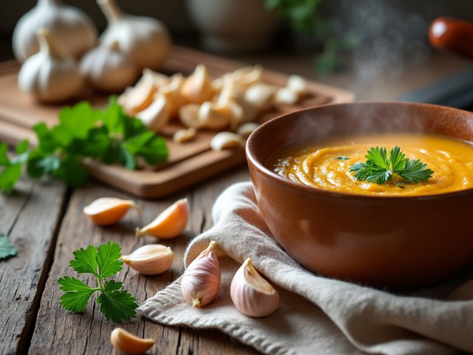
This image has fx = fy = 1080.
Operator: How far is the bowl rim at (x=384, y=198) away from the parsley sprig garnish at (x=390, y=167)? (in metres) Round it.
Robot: 0.06 metres.
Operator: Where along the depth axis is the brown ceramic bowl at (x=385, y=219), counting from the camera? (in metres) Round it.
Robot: 0.57 metres.
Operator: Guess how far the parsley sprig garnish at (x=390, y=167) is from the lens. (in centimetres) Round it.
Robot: 62 centimetres.
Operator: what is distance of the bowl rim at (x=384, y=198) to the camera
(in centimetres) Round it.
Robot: 56 centimetres.
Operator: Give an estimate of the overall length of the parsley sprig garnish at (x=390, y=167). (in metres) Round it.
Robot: 0.05 metres.
